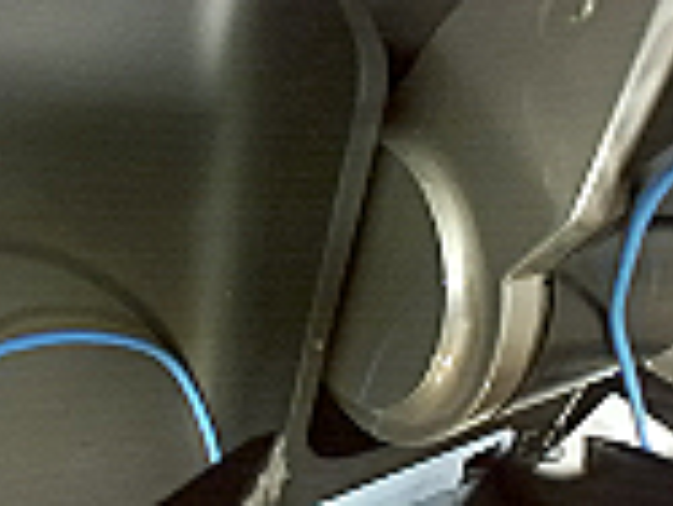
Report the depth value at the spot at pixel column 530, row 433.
It's about 37.1 centimetres away.
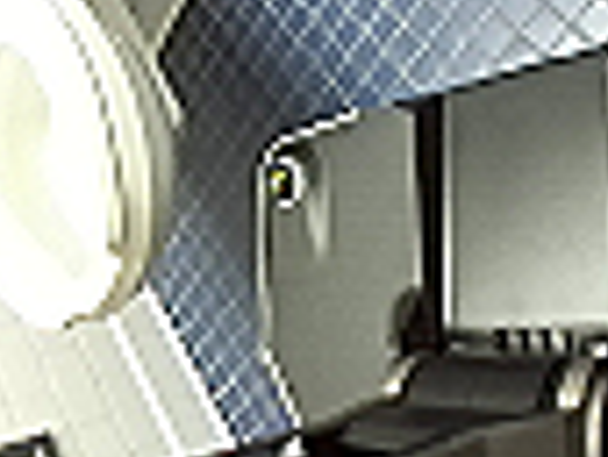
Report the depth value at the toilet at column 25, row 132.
It's about 94.6 centimetres away.
